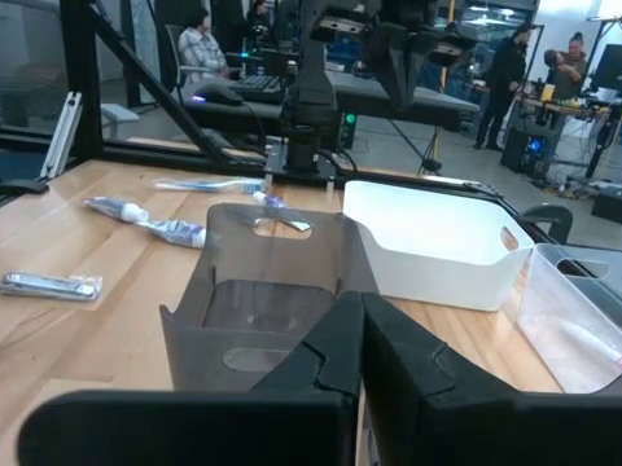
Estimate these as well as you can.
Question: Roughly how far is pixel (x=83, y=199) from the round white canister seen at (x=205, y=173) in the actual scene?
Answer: not in view

Question: Not the pixel distance, the real one: how far is pixel (x=546, y=339) from pixel (x=570, y=382)?
Answer: 0.050 metres

Question: Tell me how far it is between pixel (x=266, y=92) and pixel (x=249, y=237).
Answer: 0.788 metres

Question: Find a dark grey bin. Give the pixel, then the depth in m.
Answer: (x=261, y=285), 0.429 metres

